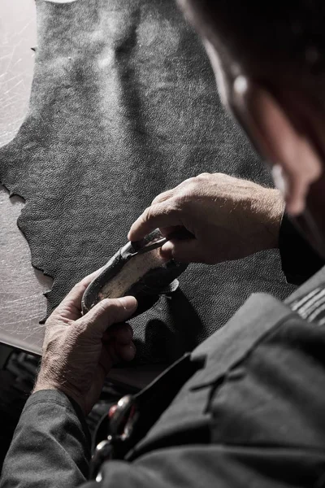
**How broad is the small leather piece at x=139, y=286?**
My estimate is 2.7 inches.

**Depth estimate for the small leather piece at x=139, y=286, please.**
The depth is 35.8 inches.

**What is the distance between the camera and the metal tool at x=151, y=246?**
35.7 inches.

